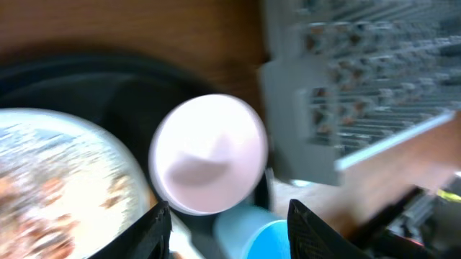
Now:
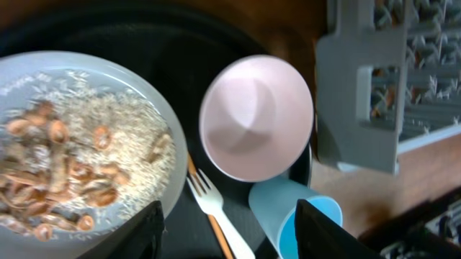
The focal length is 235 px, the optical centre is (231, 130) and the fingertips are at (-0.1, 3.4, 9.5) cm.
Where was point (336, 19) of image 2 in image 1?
[276, 48]
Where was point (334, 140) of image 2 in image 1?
[288, 160]
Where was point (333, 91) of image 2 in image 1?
[280, 114]
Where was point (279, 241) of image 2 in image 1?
out of view
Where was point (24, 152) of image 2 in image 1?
out of view
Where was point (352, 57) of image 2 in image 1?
[292, 81]
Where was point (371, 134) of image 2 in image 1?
[318, 151]
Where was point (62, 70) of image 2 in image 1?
[8, 127]
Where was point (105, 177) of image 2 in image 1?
[58, 230]
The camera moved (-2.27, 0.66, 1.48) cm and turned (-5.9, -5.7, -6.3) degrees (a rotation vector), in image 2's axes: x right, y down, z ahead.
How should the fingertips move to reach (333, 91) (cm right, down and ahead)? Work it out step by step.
Match in image 1: (280, 114)
Lens distortion: small
Corrected for the turn = (280, 114) rotated by (5.9, 5.7, 6.3) degrees = (309, 96)
Parallax in x = 309 - 333 = -24 px
Pixels from centre = 309 - 231 = 78 px
Depth = (focal length * move right - pixels from centre * move ahead) / parallax = (235 * (-2.27) - 78 * 1.48) / (-24) = (-533.45 - 115.44) / (-24) = -648.89 / (-24) = 27.0 cm
Right of the camera = (x - centre x) * depth / focal length = (333 - 231) * 27.0 / 235 = 11.7 cm
Down from the camera = (y - centre y) * depth / focal length = (91 - 130) * 27.0 / 235 = -4.5 cm
From the fingertips = (right, down, depth) - fingertips = (11.7, -4.5, 27.0) - (-0.1, 3.4, 9.5) = (11.8, -7.9, 17.5) cm
Between the fingers? no
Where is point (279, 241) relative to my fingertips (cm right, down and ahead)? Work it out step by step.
Match in image 1: out of view, so can't triangulate
Depth ≈ 22.2 cm
Right of the camera ≈ 4.6 cm
Down from the camera ≈ 10.7 cm
From the fingertips = (right, down, depth) - fingertips = (4.6, 10.7, 22.2) - (-0.1, 3.4, 9.5) = (4.7, 7.3, 12.7) cm
Between the fingers? no
